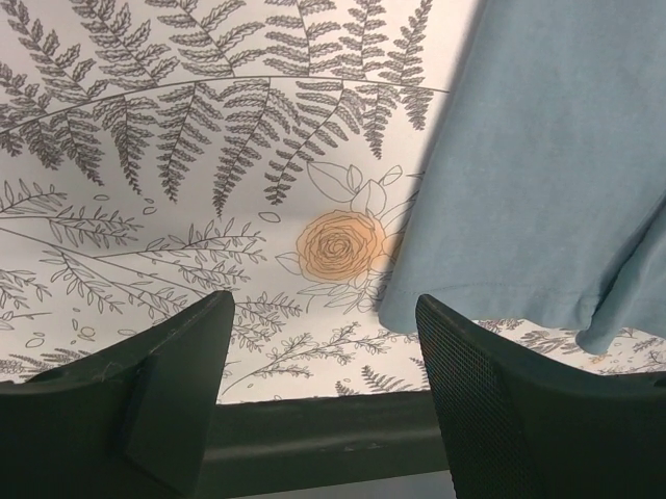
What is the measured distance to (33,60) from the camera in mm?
119

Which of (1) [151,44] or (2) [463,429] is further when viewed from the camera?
(1) [151,44]

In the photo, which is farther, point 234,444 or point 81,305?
point 234,444

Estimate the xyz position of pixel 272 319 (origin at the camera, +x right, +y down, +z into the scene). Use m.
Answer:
(-0.026, 0.033, 0.204)

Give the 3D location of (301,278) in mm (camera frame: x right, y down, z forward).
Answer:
(-11, 12, 191)

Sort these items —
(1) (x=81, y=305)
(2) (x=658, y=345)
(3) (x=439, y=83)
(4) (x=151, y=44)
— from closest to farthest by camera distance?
(4) (x=151, y=44)
(3) (x=439, y=83)
(1) (x=81, y=305)
(2) (x=658, y=345)

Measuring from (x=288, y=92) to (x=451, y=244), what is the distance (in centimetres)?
10.3

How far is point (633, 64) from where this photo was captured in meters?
0.157

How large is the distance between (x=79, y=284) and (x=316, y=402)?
154mm

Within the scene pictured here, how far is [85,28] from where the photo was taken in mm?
117

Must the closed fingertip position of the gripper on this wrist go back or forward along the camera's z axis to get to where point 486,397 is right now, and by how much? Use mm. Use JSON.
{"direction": "back", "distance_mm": 67}

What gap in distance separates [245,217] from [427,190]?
7.6cm

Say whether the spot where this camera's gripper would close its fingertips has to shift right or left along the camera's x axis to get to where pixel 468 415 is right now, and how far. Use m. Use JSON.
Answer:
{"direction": "right", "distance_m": 0.034}

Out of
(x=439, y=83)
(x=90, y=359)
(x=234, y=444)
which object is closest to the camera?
(x=90, y=359)

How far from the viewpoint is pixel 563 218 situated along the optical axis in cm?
20.0

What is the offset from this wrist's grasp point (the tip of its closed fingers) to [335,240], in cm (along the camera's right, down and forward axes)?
(0.6, -2.4, 3.2)

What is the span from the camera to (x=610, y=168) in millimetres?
187

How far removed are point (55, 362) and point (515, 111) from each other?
9.17 inches

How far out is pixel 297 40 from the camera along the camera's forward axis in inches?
5.12

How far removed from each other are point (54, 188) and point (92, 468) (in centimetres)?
11.3

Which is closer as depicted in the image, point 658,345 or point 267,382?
point 267,382

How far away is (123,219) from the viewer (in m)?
0.156

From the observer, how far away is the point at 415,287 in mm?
193

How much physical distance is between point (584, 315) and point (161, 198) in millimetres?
227

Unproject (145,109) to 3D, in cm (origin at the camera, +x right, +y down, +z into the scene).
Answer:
(-5.9, -4.7, 13.4)

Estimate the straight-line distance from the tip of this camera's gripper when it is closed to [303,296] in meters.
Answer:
0.050

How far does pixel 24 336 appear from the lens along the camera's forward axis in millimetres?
180
